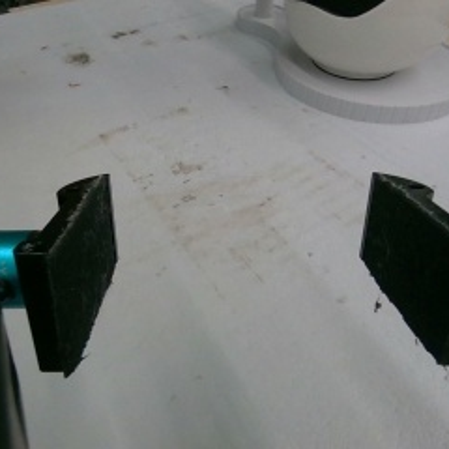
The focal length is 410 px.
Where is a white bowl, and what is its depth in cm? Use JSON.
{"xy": [365, 45], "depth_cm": 29.5}
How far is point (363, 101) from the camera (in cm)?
31.0
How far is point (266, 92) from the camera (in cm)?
34.9
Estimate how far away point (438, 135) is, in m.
0.30
